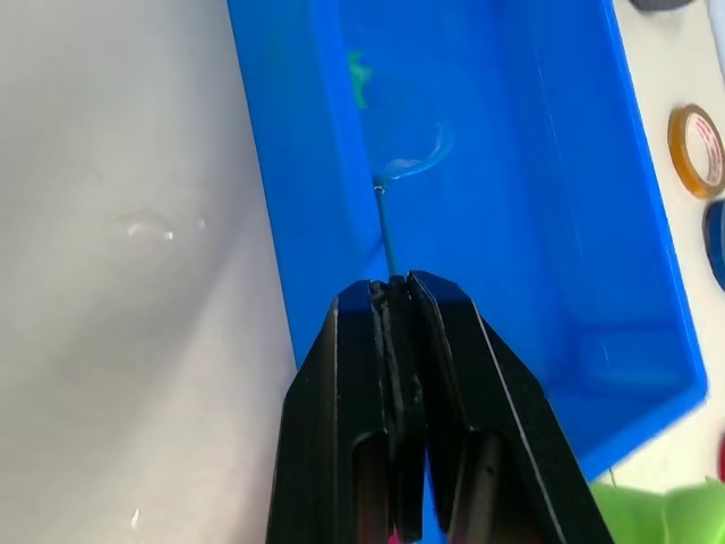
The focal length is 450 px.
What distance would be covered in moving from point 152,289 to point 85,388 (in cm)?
3.7

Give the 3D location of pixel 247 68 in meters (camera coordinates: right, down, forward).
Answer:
(-0.048, -0.082, 0.181)

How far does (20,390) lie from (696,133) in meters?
0.554

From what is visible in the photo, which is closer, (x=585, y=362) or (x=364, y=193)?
(x=364, y=193)

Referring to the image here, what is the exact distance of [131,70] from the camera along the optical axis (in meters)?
0.163

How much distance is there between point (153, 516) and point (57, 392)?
0.165 feet

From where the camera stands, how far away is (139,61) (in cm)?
16.5

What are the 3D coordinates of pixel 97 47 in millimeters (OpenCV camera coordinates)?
(-96, -80, 158)

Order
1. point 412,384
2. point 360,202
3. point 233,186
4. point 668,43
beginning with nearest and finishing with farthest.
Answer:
point 412,384 < point 360,202 < point 233,186 < point 668,43

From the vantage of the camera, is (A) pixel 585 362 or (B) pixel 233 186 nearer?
(B) pixel 233 186

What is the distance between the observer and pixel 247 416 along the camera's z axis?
0.537ft

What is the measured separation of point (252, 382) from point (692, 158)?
0.469 m

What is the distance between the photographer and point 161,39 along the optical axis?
0.171m

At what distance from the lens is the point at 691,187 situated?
0.422 m

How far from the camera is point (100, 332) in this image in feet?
0.471

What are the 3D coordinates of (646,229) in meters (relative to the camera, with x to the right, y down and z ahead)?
(0.145, -0.020, 0.226)

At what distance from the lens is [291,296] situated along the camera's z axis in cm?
17.5

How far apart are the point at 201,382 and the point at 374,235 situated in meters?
0.086

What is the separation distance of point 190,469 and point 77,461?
0.035m

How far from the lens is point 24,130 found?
141 mm

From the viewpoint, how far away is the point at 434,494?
0.216 feet

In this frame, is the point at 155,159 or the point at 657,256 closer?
the point at 155,159

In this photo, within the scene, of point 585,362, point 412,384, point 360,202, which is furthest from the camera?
point 585,362
